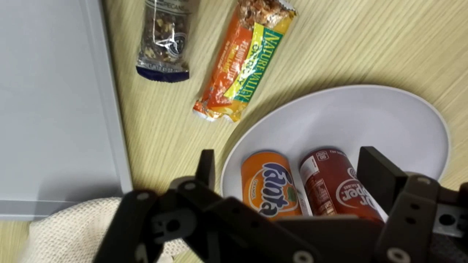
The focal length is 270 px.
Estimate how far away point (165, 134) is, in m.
0.286
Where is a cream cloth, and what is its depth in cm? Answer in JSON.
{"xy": [73, 234], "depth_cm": 29.4}
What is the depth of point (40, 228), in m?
0.283
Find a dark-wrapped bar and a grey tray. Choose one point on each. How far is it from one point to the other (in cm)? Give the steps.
Dark-wrapped bar: pixel (166, 40), depth ≈ 20.8 cm
Grey tray: pixel (55, 91), depth ≈ 24.7 cm
Gap in the image plane ≈ 11.9 cm
Depth gap = 24.7 - 20.8 = 3.9 cm
Total distance = sqrt(gap in the image plane^2 + depth gap^2) = sqrt(11.9^2 + 3.9^2) = 12.5 cm
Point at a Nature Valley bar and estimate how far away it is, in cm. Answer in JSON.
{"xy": [245, 65], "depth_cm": 21.7}
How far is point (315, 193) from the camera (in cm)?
26.6
